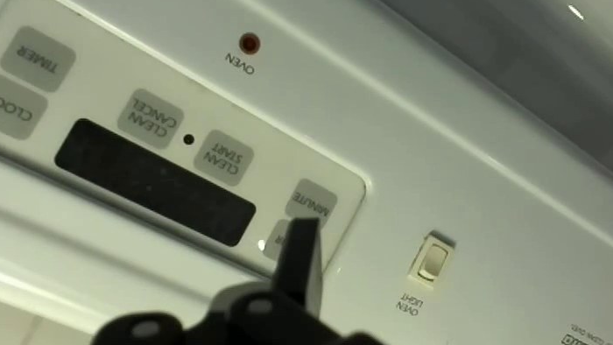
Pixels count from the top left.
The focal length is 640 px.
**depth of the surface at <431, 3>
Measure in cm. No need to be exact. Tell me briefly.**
Somewhere near 36 cm.

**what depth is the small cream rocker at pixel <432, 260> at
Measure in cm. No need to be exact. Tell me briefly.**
The depth is 28 cm.

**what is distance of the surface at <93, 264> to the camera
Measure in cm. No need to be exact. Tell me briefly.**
Close to 23 cm.

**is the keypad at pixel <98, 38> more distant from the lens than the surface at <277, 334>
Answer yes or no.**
Yes

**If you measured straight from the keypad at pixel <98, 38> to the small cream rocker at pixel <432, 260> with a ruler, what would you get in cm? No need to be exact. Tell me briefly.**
That's roughly 16 cm.

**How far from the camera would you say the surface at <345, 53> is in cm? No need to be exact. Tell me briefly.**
I'd estimate 25 cm.

